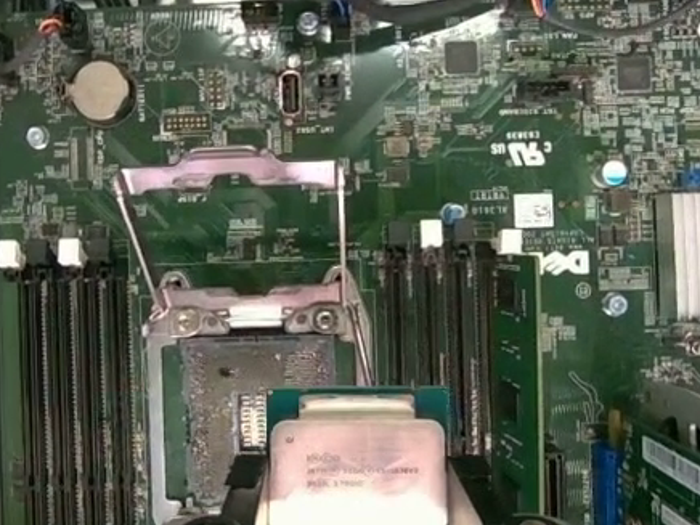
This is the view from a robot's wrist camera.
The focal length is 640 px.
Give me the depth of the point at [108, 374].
8.4 in
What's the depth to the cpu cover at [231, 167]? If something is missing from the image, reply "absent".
8.3 in
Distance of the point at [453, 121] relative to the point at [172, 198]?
3.9 in
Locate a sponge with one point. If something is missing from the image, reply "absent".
absent
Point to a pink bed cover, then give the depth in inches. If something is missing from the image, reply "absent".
absent
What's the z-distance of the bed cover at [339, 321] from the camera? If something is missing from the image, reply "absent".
absent
